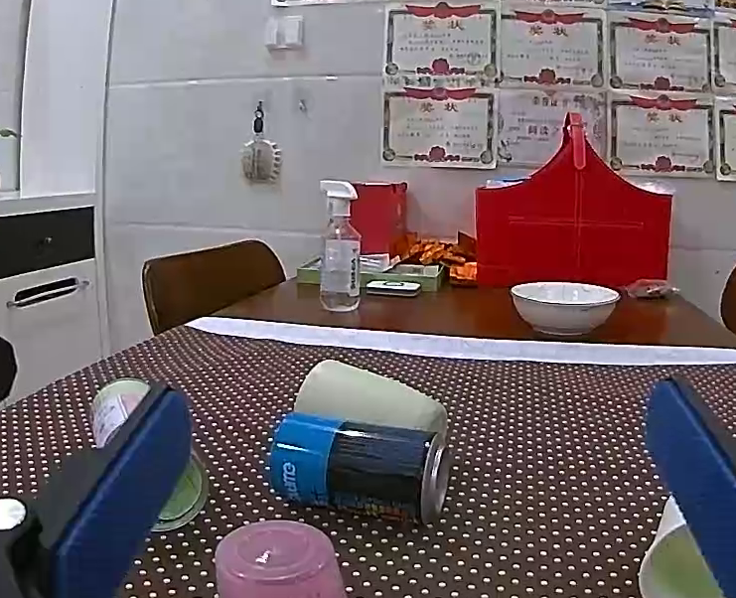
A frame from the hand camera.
farther one between point 581,244 and point 435,149 - point 435,149
depth of point 52,237 - 149 cm
d(point 435,149, point 52,237) - 104 cm
camera-to-point 111,8 distance - 155 cm
